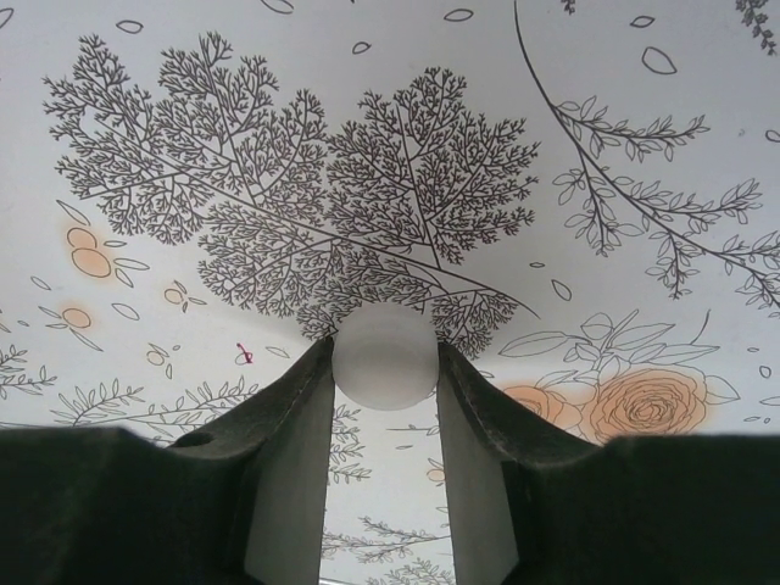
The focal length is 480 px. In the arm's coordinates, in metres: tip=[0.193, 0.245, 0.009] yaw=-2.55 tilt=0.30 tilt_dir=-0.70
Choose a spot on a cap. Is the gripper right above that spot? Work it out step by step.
Cap: at (386, 354)
Spot straight below the gripper: (386, 352)
Error right in the picture ≈ 0.001 m
Error up in the picture ≈ 0.010 m
Picture right, in the arm's axes = (cos(yaw), sin(yaw)) = (cos(-2.55), sin(-2.55)) = (-0.830, -0.558)
Picture up, in the arm's axes = (-sin(yaw), cos(yaw)) = (0.558, -0.830)
Move = error right · picture right + error up · picture up = 0.001 · (-0.830, -0.558) + 0.010 · (0.558, -0.830) = (0.005, -0.009) m
Goal = tip + move = (0.193, 0.245) + (0.005, -0.009) = (0.198, 0.236) m
Length of the move = √(0.005² + (-0.009)²) = 0.010 m
Lined up (within 0.02 m)? 0.010 < 0.02, so yes
